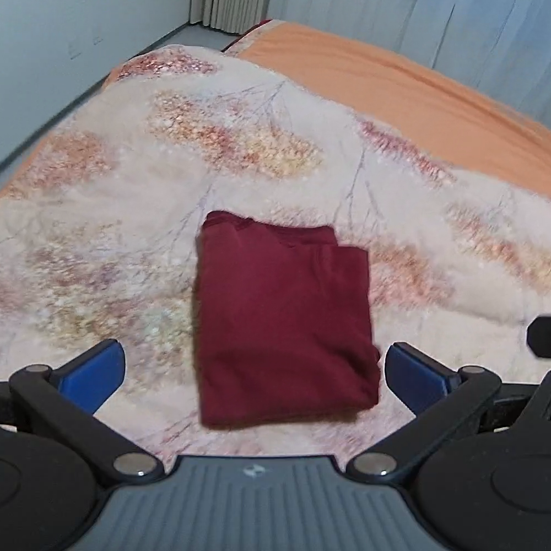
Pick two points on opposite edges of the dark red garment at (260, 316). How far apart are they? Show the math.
Actual size ≈ 21.1 cm
Opposite edges: (193, 322), (370, 308)
Size in pixels = √((370 - 193)² + (322 - 308)²) = 178 px
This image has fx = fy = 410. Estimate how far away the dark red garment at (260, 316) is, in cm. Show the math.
Depth = focal length · actual size / size in pixels = 410 · 21.1 / 178 = 48.6 cm
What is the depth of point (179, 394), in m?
0.418
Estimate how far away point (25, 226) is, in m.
0.515
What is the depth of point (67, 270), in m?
0.475
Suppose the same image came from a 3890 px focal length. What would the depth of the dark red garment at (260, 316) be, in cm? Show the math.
Depth = focal length · actual size / size in pixels = 3890 · 21.1 / 178 = 461.1 cm
